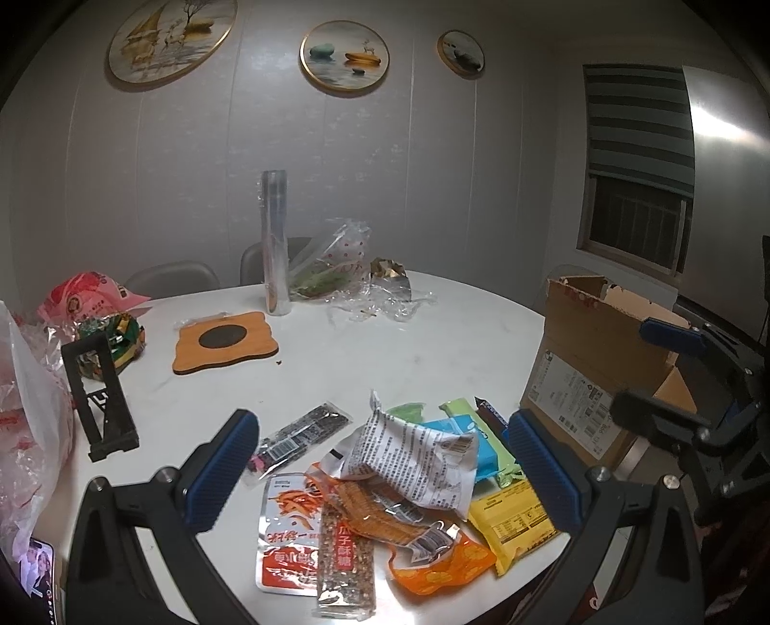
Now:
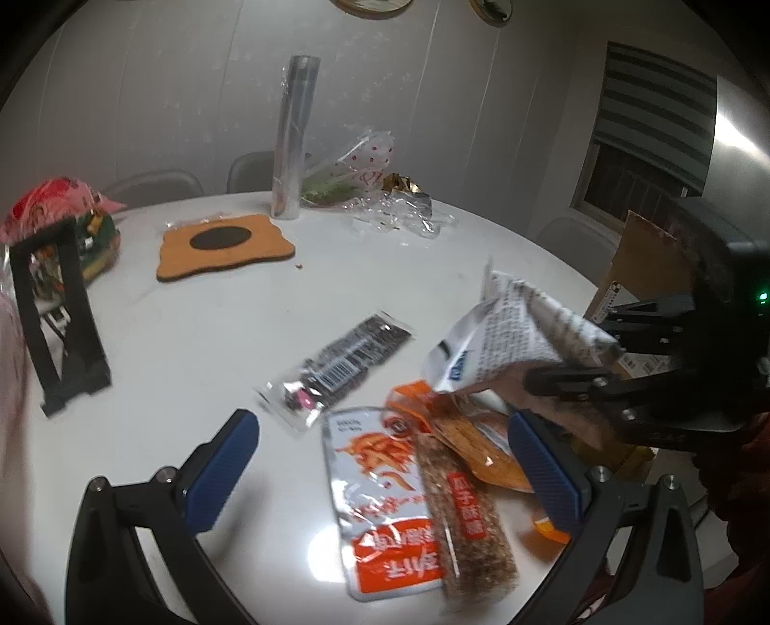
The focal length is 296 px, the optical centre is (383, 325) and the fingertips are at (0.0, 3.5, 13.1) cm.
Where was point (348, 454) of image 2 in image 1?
[275, 501]
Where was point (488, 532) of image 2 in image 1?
[356, 567]
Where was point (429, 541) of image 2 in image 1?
[313, 563]
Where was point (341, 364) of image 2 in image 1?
[286, 442]
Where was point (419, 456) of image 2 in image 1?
[323, 508]
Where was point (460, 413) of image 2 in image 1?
[357, 482]
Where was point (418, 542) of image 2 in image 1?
[305, 562]
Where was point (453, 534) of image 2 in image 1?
[328, 562]
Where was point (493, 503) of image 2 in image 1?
[371, 548]
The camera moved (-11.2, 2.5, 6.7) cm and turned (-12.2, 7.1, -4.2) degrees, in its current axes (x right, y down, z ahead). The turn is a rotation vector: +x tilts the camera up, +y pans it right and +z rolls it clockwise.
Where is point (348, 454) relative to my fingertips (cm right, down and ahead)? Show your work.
In image 1: (275, 501)
Lens distortion: too large to triangulate
Depth ≈ 16.1 cm
Right of the camera ≈ -2.0 cm
Down from the camera ≈ 7.6 cm
From the fingertips = (right, down, depth) - fingertips = (-2.0, 7.6, 16.1) - (0.0, 3.5, 13.1) = (-2.0, 4.1, 3.0) cm
Is that point where the fingertips would close? no
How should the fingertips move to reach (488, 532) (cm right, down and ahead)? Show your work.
In image 1: (356, 567)
Lens distortion: too large to triangulate
Depth ≈ 12.6 cm
Right of the camera ≈ 5.8 cm
Down from the camera ≈ 11.4 cm
From the fingertips = (right, down, depth) - fingertips = (5.8, 11.4, 12.6) - (0.0, 3.5, 13.1) = (5.8, 7.9, -0.5) cm
Is that point where the fingertips would close? no
